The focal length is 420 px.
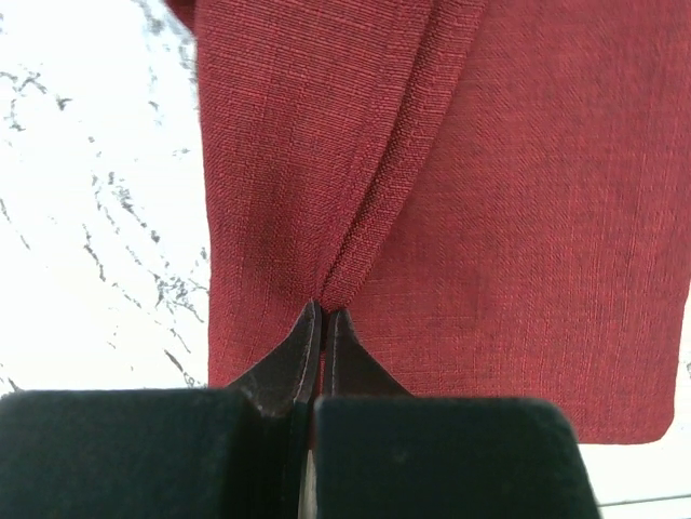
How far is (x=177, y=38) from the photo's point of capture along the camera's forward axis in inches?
5.53

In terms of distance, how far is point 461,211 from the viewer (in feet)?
0.48

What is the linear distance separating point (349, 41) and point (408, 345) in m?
0.11

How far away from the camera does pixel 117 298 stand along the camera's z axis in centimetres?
16.9

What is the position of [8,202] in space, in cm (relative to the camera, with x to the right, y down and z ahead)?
(-12.7, -2.3, 15.6)

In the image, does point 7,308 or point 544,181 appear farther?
point 7,308

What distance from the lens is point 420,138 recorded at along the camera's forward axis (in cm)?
13.6

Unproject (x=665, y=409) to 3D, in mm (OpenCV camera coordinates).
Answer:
(129, 59, 171)

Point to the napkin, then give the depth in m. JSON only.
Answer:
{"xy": [509, 207], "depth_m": 0.147}

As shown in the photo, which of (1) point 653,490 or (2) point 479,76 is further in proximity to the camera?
(1) point 653,490

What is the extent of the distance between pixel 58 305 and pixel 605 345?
0.22 metres

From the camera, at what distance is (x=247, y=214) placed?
0.14 m

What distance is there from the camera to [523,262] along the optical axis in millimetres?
153

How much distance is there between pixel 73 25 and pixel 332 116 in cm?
9.2

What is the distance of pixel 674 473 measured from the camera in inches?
8.09

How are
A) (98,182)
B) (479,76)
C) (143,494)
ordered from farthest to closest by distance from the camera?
(98,182) > (479,76) > (143,494)

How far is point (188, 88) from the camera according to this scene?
0.14 meters

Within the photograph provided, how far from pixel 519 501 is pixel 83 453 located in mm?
31
